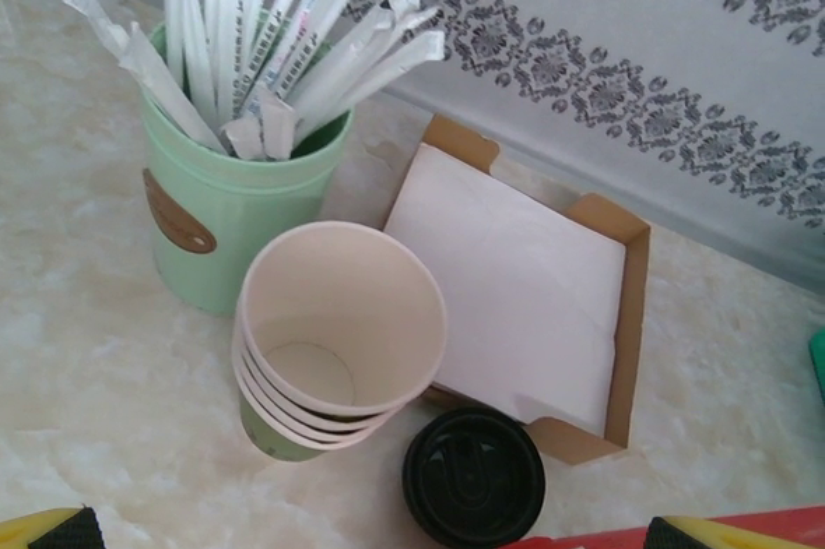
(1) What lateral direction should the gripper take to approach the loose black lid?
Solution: right
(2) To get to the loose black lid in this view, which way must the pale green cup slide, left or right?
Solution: right
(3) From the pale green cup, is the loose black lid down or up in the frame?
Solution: down
